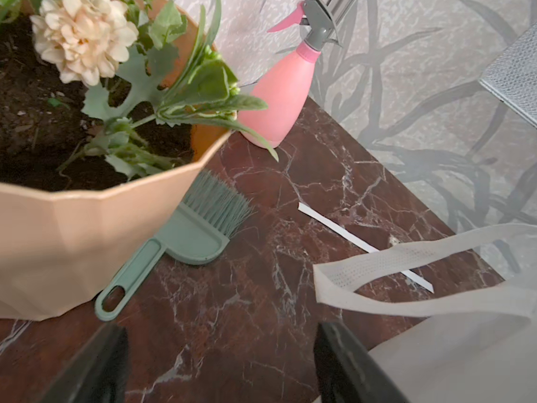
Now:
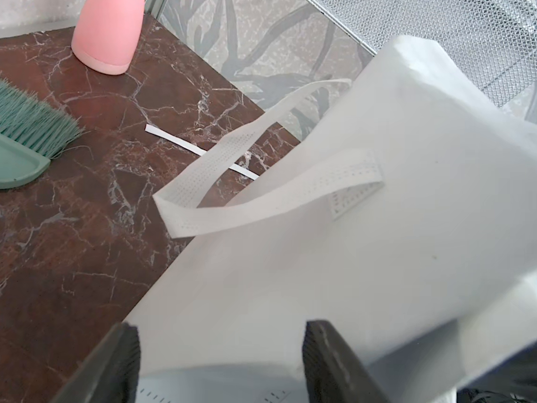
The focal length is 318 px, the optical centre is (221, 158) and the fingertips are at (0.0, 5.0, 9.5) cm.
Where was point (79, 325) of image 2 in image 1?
out of view
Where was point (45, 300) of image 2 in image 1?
[231, 387]
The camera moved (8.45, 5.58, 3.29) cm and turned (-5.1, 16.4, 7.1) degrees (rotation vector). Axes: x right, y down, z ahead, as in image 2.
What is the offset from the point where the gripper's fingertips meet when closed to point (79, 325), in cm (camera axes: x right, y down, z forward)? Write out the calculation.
Same point in image 1: out of view, so can't triangulate
Estimated depth ~ 24.1 cm
Right of the camera ~ -10.8 cm
Down from the camera ~ 11.9 cm
From the fingertips = (right, down, depth) - fingertips = (-10.8, 11.9, 24.1) - (0.0, 5.0, 9.5) = (-10.8, 6.9, 14.6) cm
Is that point where the fingertips would close? no
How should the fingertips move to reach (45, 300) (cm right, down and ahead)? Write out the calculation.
Same point in image 1: (231, 387)
Lens distortion: small
Without the rotation = (231, 387) rotated by (5.1, -16.4, -7.1) degrees = (167, 353)
Parallax in x = 167 - 45 = 122 px
Pixels from centre = 167 - 221 = -54 px
Depth = (focal length * move right - pixels from centre * move ahead) / parallax = (318 * 8.45 - (-54) * 3.29) / 122 = (2687.1 - (-177.66)) / 122 = 2864.76 / 122 = 23.5 cm
Right of the camera ~ -13.1 cm
Down from the camera ~ 9.9 cm
From the fingertips = (right, down, depth) - fingertips = (-13.1, 9.9, 23.5) - (0.0, 5.0, 9.5) = (-13.1, 4.9, 14.0) cm
Is that point where the fingertips would close? no
